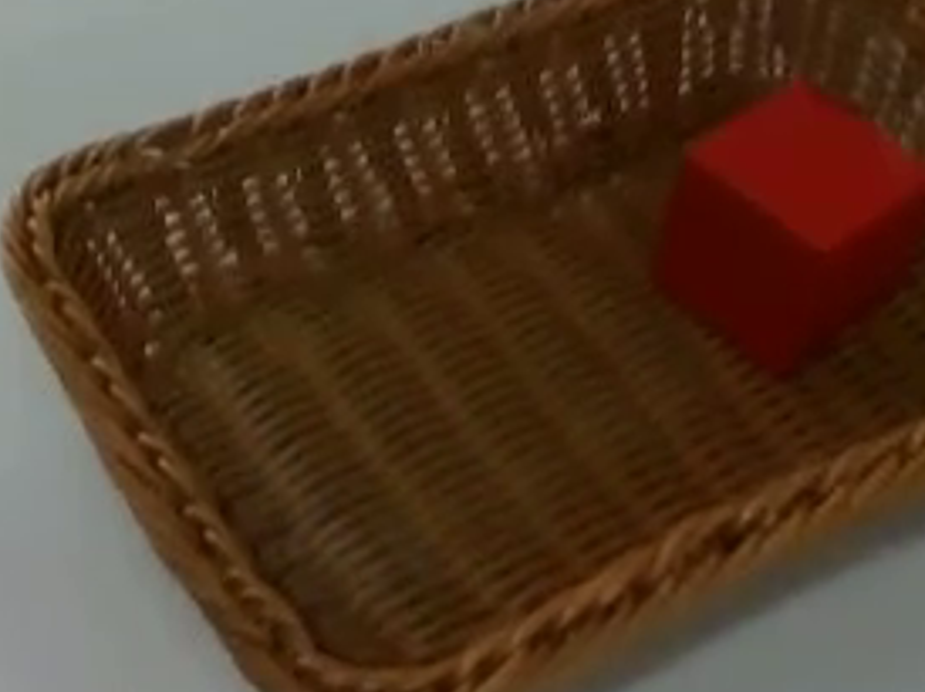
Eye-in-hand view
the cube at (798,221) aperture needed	2.8 inches
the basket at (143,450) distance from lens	19.4 inches
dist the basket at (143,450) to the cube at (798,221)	7.2 inches
